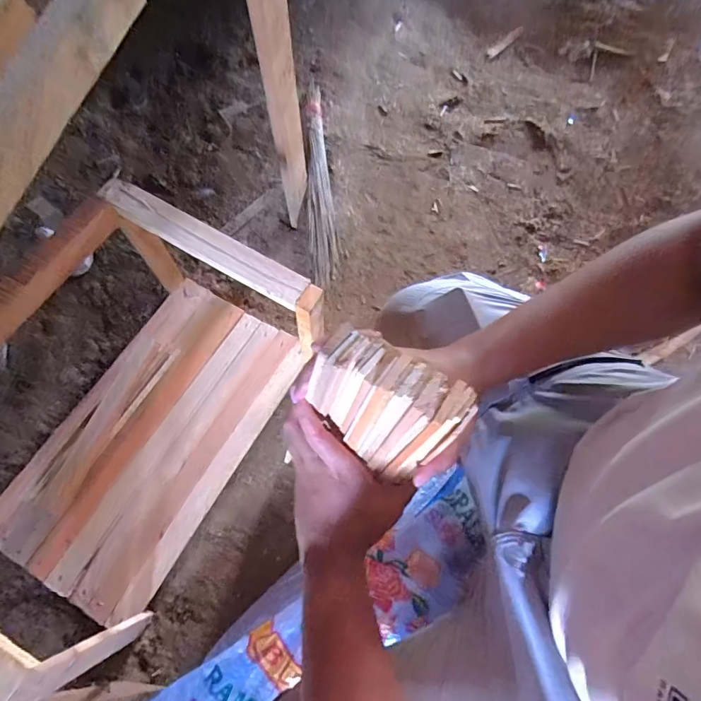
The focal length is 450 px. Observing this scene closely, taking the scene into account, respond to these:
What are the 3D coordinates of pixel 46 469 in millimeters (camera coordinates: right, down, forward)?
(-482, 189, 712)

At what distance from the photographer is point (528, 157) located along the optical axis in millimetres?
1036

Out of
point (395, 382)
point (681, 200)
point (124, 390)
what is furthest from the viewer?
point (681, 200)

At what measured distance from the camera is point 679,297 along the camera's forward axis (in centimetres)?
39.8

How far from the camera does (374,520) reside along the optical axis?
439mm

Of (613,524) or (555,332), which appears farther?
(555,332)

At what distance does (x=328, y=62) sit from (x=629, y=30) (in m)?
0.734

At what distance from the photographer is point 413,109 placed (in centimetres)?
107.4

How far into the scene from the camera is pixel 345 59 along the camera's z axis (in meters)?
1.140

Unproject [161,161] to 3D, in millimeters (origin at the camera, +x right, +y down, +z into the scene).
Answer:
(-416, -416, 986)

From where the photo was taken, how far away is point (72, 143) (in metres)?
0.973

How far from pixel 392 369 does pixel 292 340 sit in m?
0.524

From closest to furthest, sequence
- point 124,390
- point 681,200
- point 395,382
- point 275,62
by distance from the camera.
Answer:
1. point 395,382
2. point 275,62
3. point 124,390
4. point 681,200

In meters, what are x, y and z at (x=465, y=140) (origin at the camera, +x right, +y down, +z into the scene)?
(0.268, -0.490, 1.049)

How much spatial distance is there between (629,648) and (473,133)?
1.048 m

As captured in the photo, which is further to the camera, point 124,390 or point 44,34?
point 124,390

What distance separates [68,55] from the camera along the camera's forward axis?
32.9 cm

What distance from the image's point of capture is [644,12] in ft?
3.557

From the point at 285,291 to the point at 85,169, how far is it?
0.694 meters

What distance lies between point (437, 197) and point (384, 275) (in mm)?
234

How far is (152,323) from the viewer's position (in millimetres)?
774

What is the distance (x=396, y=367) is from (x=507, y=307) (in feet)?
0.947

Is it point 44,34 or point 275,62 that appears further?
point 275,62
